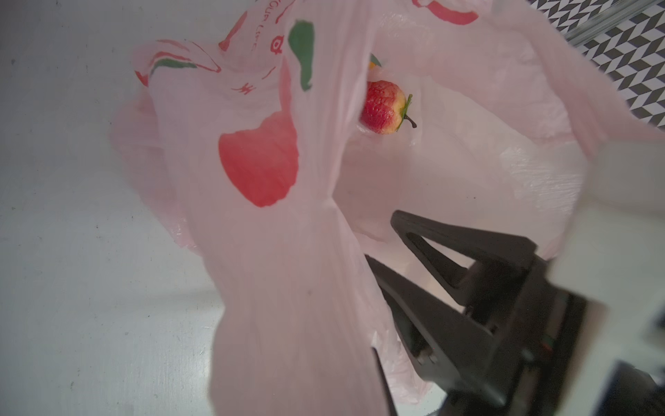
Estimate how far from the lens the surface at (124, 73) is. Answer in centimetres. ~19.8 centimeters
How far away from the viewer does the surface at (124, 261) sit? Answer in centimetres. ~19.7 centimeters
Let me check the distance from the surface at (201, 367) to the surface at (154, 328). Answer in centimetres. ~5.6 centimeters
